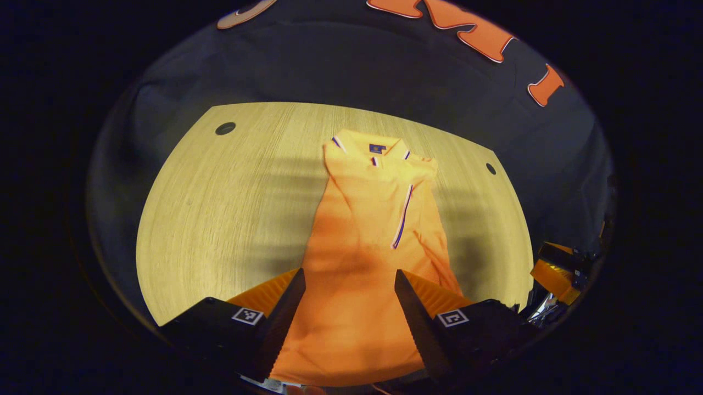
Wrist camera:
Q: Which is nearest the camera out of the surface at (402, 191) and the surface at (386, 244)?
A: The surface at (386, 244) is closest.
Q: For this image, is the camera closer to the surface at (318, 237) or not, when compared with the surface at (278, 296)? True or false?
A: false
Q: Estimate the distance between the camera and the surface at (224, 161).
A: I'd say 30.4 centimeters.
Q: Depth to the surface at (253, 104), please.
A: Roughly 40.7 centimeters.
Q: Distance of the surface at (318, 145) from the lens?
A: 36.9 centimeters.
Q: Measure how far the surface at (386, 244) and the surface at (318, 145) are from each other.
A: Roughly 27.5 centimeters in a straight line.
